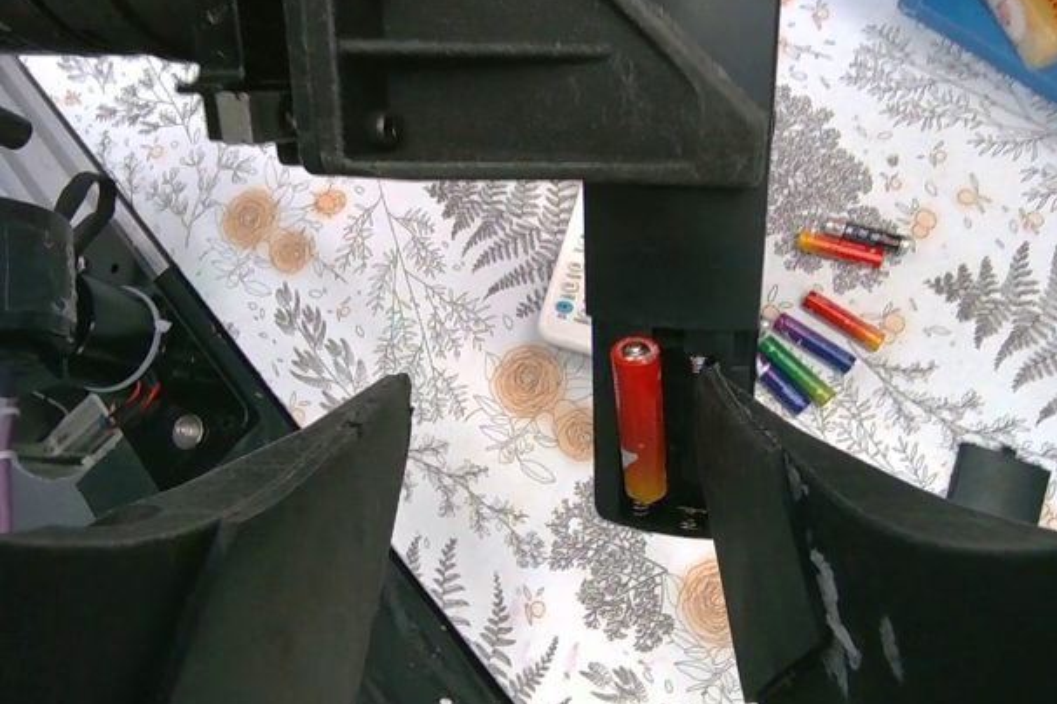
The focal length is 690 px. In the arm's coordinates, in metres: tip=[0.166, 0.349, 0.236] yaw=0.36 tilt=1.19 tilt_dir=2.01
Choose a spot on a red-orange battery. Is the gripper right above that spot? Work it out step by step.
Red-orange battery: pixel (637, 366)
Where the gripper would land: (639, 466)
Gap right in the picture: about 0.019 m
Gap up in the picture: about 0.005 m
Picture right, in the arm's axes = (cos(yaw), sin(yaw)) = (cos(0.36), sin(0.36)) = (0.936, 0.352)
Picture up, in the arm's axes = (-sin(yaw), cos(yaw)) = (-0.352, 0.936)
Move = gap right * picture right + gap up * picture up = 0.019 * (0.936, 0.352) + 0.005 * (-0.352, 0.936) = (0.016, 0.011) m
Target = tip + move = (0.166, 0.349) + (0.016, 0.011) = (0.182, 0.360) m
Distance to move = sqrt(0.016^2 + 0.011^2) = 0.019 m
Lined up (within 0.02 m)? 0.019 < 0.02, so yes
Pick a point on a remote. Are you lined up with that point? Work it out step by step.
Remote: pixel (564, 323)
Where the gripper would land: (639, 466)
Gap right in the picture: about -0.035 m
Gap up in the picture: about 0.072 m
Picture right, in the arm's axes = (cos(yaw), sin(yaw)) = (cos(0.36), sin(0.36)) = (0.936, 0.352)
Picture up, in the arm's axes = (-sin(yaw), cos(yaw)) = (-0.352, 0.936)
Move = gap right * picture right + gap up * picture up = -0.035 * (0.936, 0.352) + 0.072 * (-0.352, 0.936) = (-0.058, 0.055) m
Target = tip + move = (0.166, 0.349) + (-0.058, 0.055) = (0.108, 0.404) m
Distance to move = sqrt((-0.058)^2 + 0.055^2) = 0.080 m
Lined up (within 0.02 m)? 0.080 >= 0.02, so no
